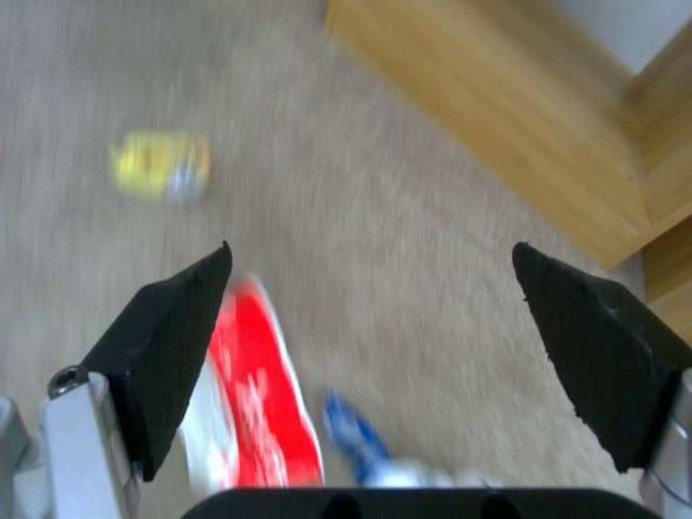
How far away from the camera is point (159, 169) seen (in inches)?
16.99

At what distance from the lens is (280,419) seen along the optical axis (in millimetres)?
334

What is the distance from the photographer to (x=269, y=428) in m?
0.328

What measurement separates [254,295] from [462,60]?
1.474 feet

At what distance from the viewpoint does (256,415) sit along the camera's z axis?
1.074 feet

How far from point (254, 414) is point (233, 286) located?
5.10 inches

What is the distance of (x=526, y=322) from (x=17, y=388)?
1.987ft

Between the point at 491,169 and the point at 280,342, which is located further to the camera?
the point at 491,169

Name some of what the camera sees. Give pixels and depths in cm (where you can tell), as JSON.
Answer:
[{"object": "crushed red cup", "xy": [252, 388], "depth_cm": 33.4}, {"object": "blue scrap", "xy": [353, 440]}]

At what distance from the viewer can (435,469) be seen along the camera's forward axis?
1.321ft

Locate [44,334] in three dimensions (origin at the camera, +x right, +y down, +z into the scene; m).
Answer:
(-0.299, 0.057, 0.344)

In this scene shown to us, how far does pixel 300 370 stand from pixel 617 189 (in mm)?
554

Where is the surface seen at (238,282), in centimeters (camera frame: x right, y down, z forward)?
(-12.9, 2.3, 41.8)

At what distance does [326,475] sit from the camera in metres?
0.368

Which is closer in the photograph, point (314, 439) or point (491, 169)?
point (314, 439)

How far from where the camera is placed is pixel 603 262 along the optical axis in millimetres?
627

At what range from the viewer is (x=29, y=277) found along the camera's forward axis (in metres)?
0.360
